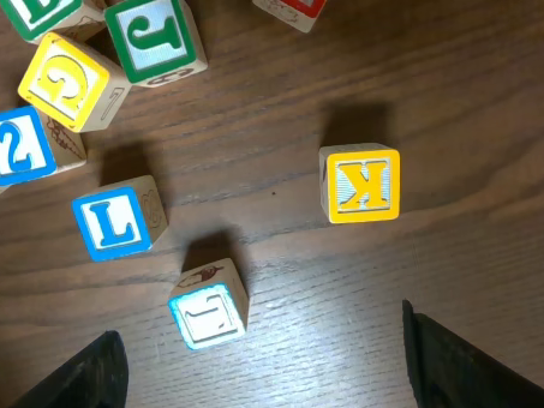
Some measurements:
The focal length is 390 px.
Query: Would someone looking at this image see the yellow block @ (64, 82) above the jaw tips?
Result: Yes
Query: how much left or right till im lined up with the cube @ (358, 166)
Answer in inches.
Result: 1.7 in to the right
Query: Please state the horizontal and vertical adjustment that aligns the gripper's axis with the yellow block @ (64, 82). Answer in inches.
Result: 3.1 in to the left, 2.2 in up
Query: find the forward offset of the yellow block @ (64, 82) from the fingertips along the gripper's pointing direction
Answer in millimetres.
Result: Approx. 94 mm
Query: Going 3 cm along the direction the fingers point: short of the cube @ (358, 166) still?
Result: Yes
